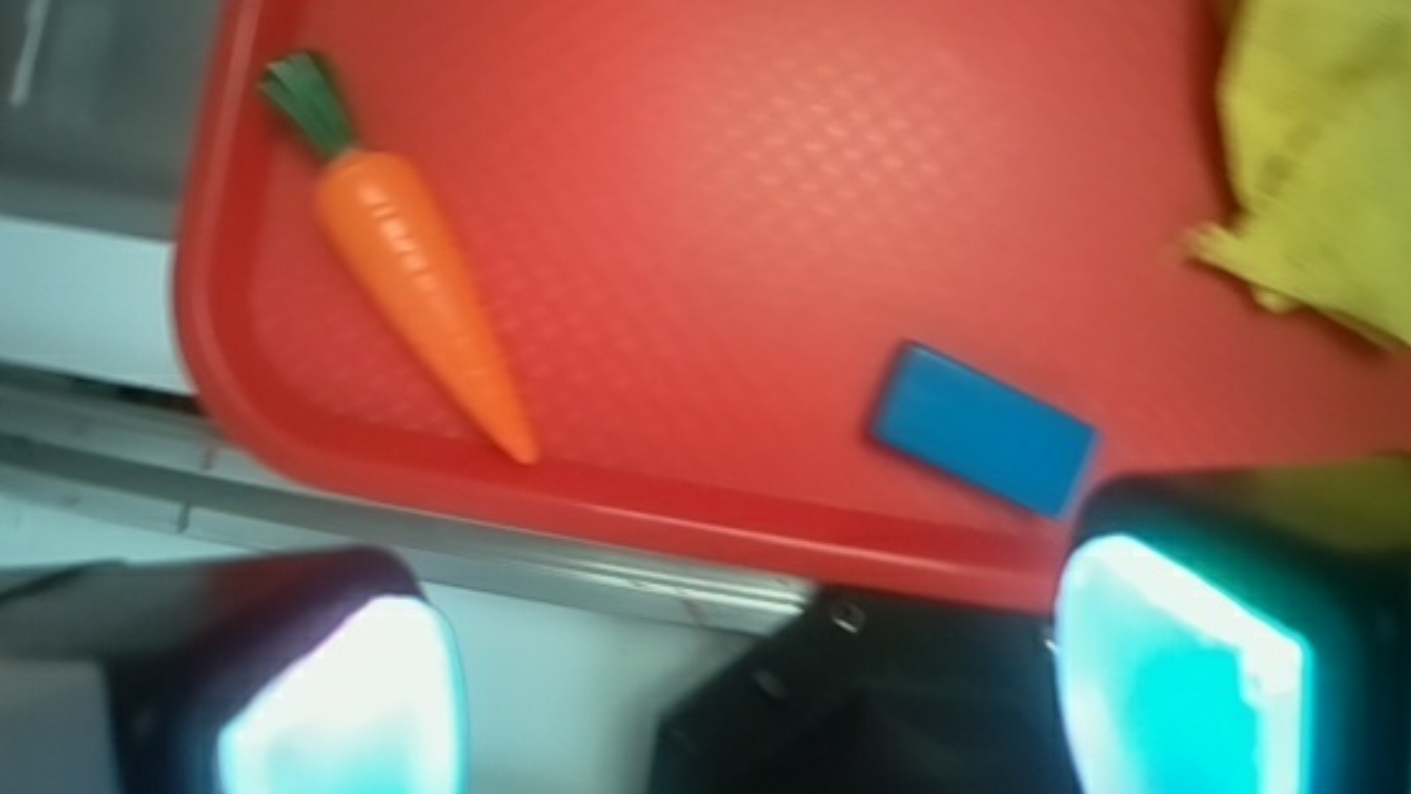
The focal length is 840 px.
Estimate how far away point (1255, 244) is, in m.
0.238
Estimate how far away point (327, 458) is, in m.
0.222
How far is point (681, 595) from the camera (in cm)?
23.8
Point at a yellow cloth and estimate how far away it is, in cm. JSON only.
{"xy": [1356, 89], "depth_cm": 23.2}
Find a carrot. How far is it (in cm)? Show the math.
Position in the image: (380, 216)
Endpoints: (277, 62), (537, 451)
Size in the image = sqrt((537 - 277)**2 + (451 - 62)**2) = 468 px
Real size ~ 12.6 cm
Depth = focal length * real size / size in the image = 840 * 12.6 / 468 = 22.6 cm
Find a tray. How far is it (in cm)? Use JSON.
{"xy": [795, 67], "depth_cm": 24.4}
